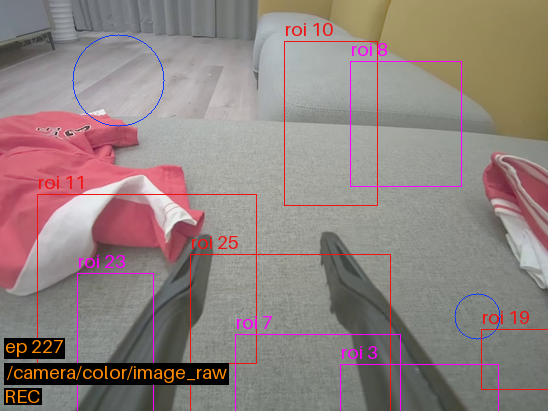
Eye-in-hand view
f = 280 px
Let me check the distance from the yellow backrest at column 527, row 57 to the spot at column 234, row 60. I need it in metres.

2.21m.

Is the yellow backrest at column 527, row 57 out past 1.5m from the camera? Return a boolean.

False

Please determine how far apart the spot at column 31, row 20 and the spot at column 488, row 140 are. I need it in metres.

3.07m.

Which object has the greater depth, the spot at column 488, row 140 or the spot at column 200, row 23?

The spot at column 200, row 23.

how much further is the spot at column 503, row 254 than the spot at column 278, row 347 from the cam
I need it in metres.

0.07m.

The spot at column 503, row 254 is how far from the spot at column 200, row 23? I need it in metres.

3.91m.

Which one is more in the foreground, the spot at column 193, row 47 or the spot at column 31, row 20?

The spot at column 31, row 20.

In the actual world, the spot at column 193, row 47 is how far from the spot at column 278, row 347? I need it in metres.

3.22m.

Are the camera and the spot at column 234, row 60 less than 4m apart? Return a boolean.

True

